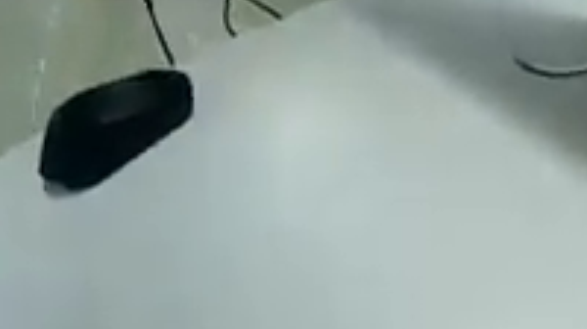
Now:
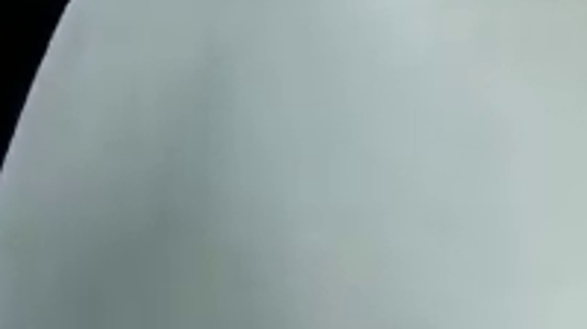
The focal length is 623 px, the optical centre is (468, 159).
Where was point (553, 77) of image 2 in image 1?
[419, 232]
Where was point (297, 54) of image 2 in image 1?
[161, 289]
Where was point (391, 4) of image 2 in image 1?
[241, 203]
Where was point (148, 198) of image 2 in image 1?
out of view
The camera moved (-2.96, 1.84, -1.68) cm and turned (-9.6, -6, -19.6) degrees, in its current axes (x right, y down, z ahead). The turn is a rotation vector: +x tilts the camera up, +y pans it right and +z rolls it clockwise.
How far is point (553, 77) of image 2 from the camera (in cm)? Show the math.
Match in image 1: (419, 232)
Lens distortion: small
Without the rotation = (419, 232) rotated by (9.6, 6, 19.6) degrees = (479, 120)
Parallax in x = 479 - 553 = -74 px
Pixels from centre = 479 - 468 = 11 px
Depth = (focal length * move right - pixels from centre * move ahead) / parallax = (623 * (-2.96) - 11 * (-1.68)) / (-74) = (-1844.08 - (-18.48)) / (-74) = -1825.6 / (-74) = 24.7 cm
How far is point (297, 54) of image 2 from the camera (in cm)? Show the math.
Match in image 1: (161, 289)
Lens distortion: too large to triangulate
Estimated depth ~ 24.8 cm
